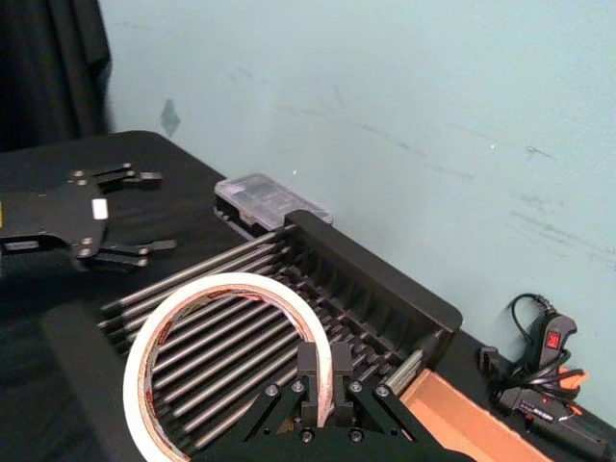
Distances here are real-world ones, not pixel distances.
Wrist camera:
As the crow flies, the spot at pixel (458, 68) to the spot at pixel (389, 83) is 8 centimeters.
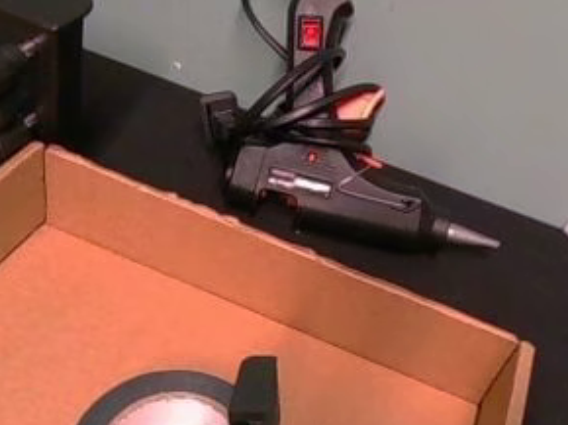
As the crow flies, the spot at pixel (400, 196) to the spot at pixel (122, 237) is 12 centimeters.
